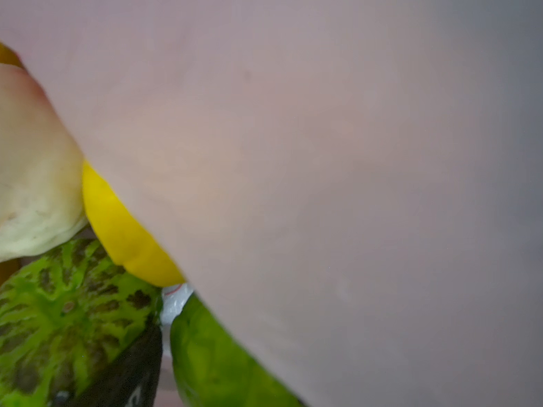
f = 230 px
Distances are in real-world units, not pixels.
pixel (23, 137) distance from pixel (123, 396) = 8.5 cm
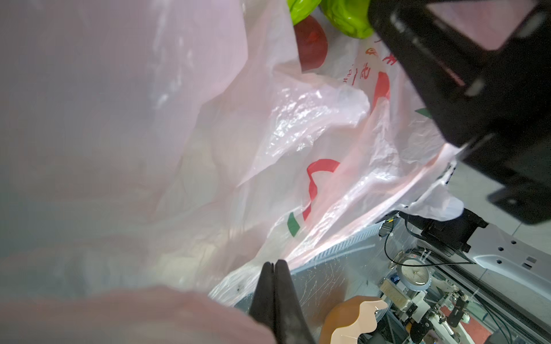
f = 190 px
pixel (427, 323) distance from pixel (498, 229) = 113.0 cm
